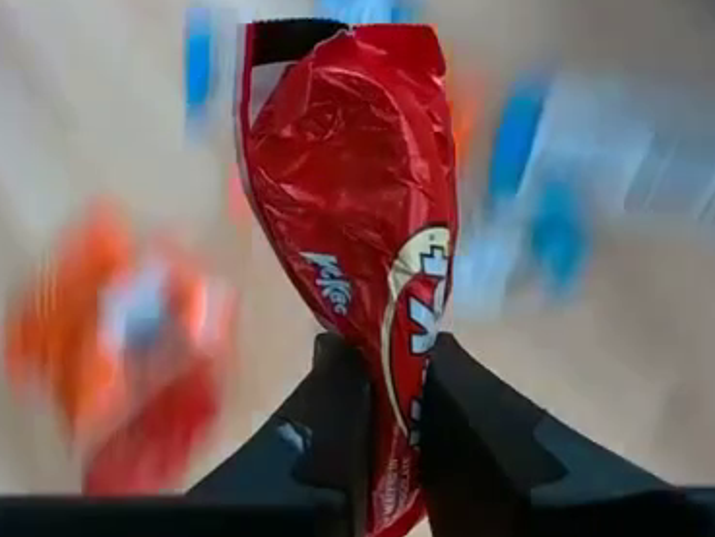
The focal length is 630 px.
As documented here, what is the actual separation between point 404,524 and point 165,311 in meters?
0.17

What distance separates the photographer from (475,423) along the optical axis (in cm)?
7.3

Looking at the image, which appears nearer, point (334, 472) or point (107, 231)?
point (334, 472)

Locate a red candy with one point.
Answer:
(361, 206)

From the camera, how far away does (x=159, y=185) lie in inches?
10.25

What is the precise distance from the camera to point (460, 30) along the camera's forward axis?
0.23 metres

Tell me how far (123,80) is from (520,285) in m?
0.18

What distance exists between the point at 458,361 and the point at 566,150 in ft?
0.50

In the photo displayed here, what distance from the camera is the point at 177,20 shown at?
0.850 ft

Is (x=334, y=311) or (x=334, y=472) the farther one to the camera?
(x=334, y=311)

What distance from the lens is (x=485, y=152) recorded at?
23.0cm

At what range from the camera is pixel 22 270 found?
275 mm

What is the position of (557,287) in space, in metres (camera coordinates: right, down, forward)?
(0.071, 0.007, 0.225)

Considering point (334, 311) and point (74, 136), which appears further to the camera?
point (74, 136)

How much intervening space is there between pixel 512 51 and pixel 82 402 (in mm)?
211

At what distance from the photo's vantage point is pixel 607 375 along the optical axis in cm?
22.2

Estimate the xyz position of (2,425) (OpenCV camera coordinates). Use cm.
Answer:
(-15.9, 7.0, 27.7)

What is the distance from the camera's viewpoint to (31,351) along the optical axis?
0.833 ft
